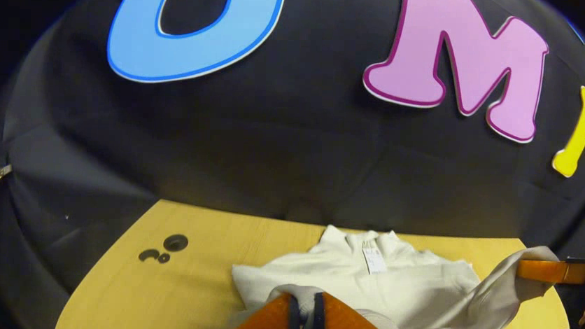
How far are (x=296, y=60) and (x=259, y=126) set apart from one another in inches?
4.69

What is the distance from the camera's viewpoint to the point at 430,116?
0.871 feet

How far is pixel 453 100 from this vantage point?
0.245 meters

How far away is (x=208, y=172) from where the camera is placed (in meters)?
0.403

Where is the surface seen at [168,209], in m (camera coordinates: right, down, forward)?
(-0.316, 0.117, 0.497)

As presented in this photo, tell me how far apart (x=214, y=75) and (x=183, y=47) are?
7.3 centimetres

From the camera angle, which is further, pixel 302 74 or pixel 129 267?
pixel 129 267

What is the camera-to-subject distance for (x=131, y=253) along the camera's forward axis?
0.338m

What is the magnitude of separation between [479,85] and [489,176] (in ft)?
0.660

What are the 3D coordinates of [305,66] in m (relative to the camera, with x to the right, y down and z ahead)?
(0.014, -0.142, 0.260)

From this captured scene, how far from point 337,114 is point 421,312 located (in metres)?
0.369

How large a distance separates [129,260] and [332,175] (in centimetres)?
43.7

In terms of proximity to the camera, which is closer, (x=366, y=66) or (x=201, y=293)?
(x=366, y=66)

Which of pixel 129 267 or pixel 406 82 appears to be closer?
pixel 406 82

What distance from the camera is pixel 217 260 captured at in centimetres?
35.9

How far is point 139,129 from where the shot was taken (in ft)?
1.149

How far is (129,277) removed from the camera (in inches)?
11.01

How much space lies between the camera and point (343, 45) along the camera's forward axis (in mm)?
237

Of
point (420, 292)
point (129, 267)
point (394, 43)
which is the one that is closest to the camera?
point (394, 43)

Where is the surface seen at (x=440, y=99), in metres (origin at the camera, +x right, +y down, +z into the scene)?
(0.196, -0.110, 0.246)

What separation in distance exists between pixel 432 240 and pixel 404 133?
333 mm

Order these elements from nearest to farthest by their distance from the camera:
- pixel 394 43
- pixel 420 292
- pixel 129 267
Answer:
1. pixel 394 43
2. pixel 420 292
3. pixel 129 267

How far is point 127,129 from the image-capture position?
353mm
